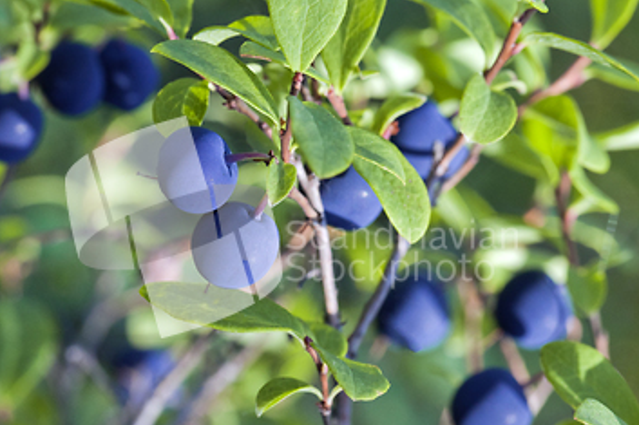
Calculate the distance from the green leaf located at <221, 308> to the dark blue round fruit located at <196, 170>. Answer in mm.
roughly 15 millimetres
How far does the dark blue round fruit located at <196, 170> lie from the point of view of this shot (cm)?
roughly 9.9 centimetres
